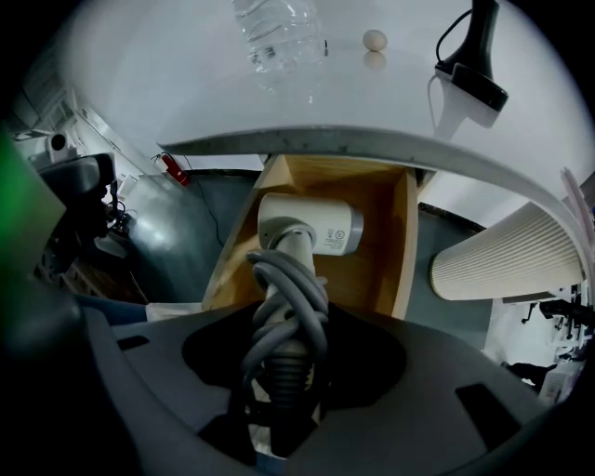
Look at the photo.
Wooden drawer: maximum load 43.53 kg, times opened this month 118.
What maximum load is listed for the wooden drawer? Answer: The wooden drawer's listed maximum load is 43.53 kg.
Camera distance of the white hair dryer at (311,226) in millimeters? Answer: 133 mm
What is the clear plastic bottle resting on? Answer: The clear plastic bottle is on the white tabletop.
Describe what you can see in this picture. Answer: A white hair dryer with its grey cord wrapped around the handle is at an open wooden drawer below a white tabletop that holds a clear plastic bottle, a small round pale object and a dark stand.
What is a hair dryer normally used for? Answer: Drying hair.
